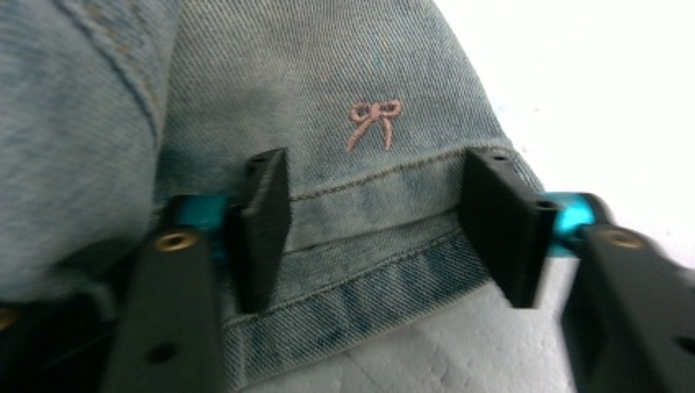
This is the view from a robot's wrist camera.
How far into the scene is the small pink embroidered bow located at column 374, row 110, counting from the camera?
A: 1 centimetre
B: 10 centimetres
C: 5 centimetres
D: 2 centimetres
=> B
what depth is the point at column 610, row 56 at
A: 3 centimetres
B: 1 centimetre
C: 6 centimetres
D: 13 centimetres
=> D
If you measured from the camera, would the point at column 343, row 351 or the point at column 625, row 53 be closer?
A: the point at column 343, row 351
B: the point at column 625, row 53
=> A
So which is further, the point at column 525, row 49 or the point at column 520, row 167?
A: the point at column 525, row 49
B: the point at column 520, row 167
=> A
